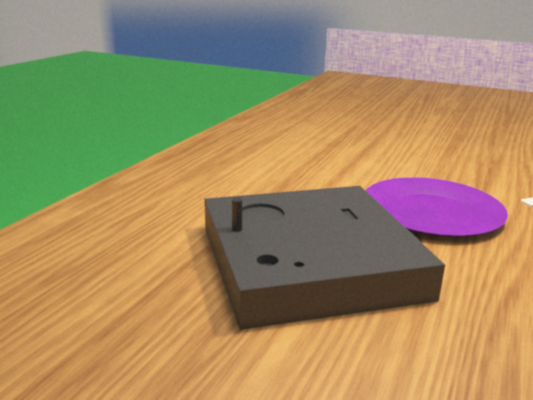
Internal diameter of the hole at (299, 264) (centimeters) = 1.0
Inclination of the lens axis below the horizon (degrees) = 24
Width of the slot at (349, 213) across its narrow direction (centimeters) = 1.1
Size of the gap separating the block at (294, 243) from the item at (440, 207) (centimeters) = 0.9
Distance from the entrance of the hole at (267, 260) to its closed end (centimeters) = 1.0
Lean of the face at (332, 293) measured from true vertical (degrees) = 0
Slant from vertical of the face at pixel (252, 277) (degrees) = 90
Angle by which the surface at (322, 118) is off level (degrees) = 0
